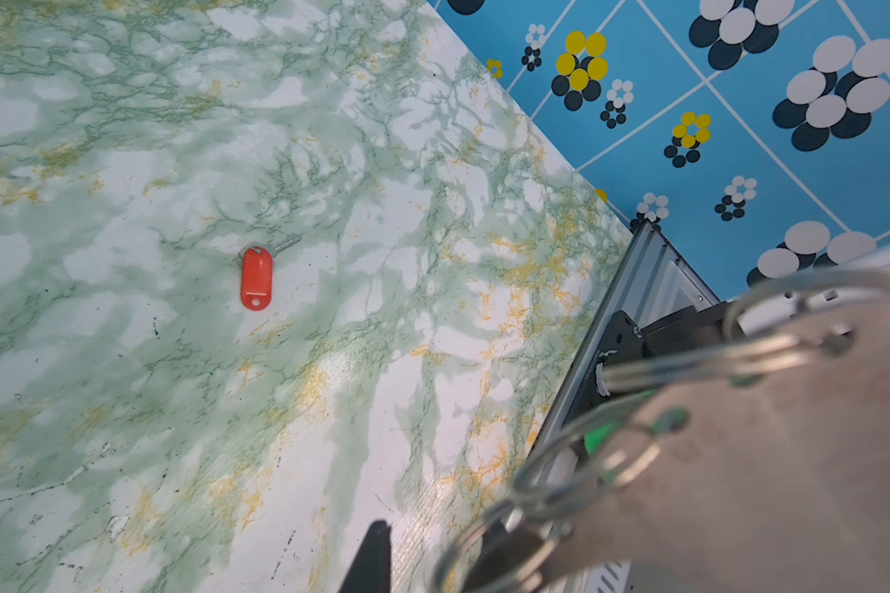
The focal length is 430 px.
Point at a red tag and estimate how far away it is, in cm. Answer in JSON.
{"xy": [259, 263], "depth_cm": 33.4}
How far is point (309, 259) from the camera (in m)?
0.368
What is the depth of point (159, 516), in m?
0.252
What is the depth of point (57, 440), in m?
0.244
